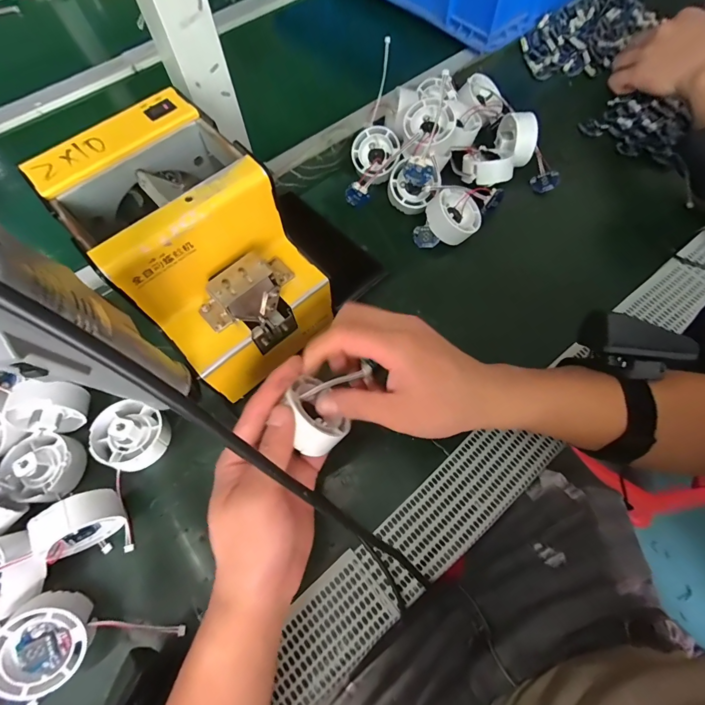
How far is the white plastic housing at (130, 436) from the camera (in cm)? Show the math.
Opposite edges: (88, 436), (171, 436)
Real size ≈ 6.8 cm
Size in pixels = 171 − 88 = 83 px
Focal length ≈ 370 px
Distance from the camera = focal length × real size / size in pixels = 370 × 6.8 / 83 = 30.3 cm
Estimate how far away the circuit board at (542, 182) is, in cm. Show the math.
Opposite edges: (531, 188), (559, 176)
Real size ≈ 3.6 cm
Size in pixels = √((559 − 531)² + (188 − 176)²) = 30 px
Distance from the camera = focal length × real size / size in pixels = 370 × 3.6 / 30 = 44.4 cm
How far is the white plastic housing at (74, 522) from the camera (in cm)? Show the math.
Opposite edges: (28, 535), (127, 518)
Real size ≈ 7.5 cm
Size in pixels = √((127 − 28)² + (535 − 518)²) = 100 px
Distance from the camera = focal length × real size / size in pixels = 370 × 7.5 / 100 = 27.8 cm
